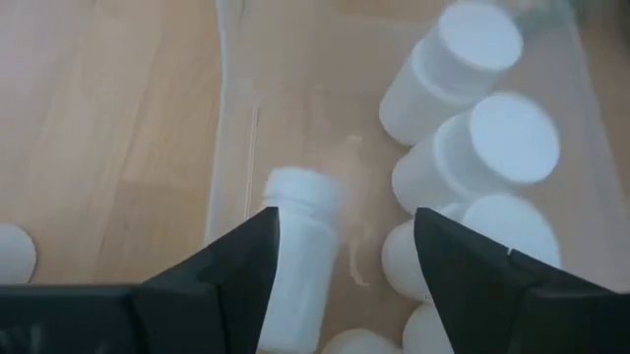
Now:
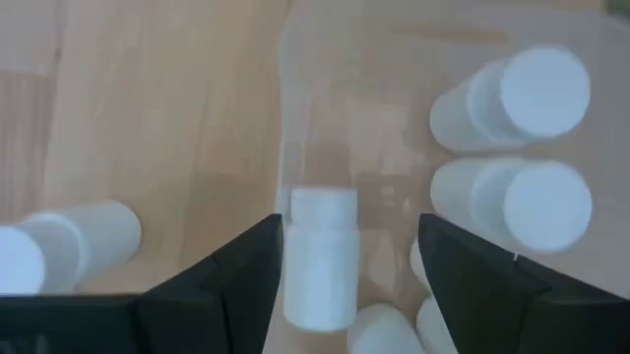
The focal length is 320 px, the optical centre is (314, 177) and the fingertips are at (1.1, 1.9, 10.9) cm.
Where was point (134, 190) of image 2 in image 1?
[37, 211]
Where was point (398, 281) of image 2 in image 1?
[372, 297]
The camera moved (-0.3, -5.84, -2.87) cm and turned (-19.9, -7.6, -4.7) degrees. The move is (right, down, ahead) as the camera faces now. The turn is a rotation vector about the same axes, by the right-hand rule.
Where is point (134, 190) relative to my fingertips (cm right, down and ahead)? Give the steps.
Match in image 1: (37, 211)
Lens distortion: small
With the camera's turn undone = (37, 211) rotated by (19.9, 7.6, 4.7) degrees = (99, 80)
Parallax in y = 80 - 190 = -110 px
Pixels from centre = 80 - 177 = -97 px
Depth = (focal length * move down - pixels from centre * move ahead) / parallax = (320 * (-5.84) - (-97) * (-2.87)) / (-110) = (-1868.8 - 278.39) / (-110) = -2147.19 / (-110) = 19.5 cm
Right of the camera = (x - centre x) * depth / focal length = (134 - 314) * 19.5 / 320 = -11.0 cm
Down from the camera = (y - centre y) * depth / focal length = (190 - 177) * 19.5 / 320 = 0.8 cm
From the fingertips = (right, down, depth) - fingertips = (-11.0, 0.8, 19.5) - (1.1, 1.9, 10.9) = (-12.1, -1.1, 8.6) cm
Between the fingers? no
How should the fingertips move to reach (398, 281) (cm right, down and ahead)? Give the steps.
Match in image 1: (372, 297)
Lens distortion: small
With the camera's turn undone = (372, 297) rotated by (19.9, 7.6, 4.7) degrees = (407, 188)
Parallax in y = 188 - 281 = -93 px
Pixels from centre = 188 - 177 = 11 px
Depth = (focal length * move down - pixels from centre * move ahead) / parallax = (320 * (-5.84) - 11 * (-2.87)) / (-93) = (-1868.8 - (-31.57)) / (-93) = -1837.23 / (-93) = 19.8 cm
Right of the camera = (x - centre x) * depth / focal length = (398 - 314) * 19.8 / 320 = 5.2 cm
Down from the camera = (y - centre y) * depth / focal length = (281 - 177) * 19.8 / 320 = 6.4 cm
From the fingertips = (right, down, depth) - fingertips = (5.2, 6.4, 19.8) - (1.1, 1.9, 10.9) = (4.1, 4.5, 8.9) cm
Between the fingers? no
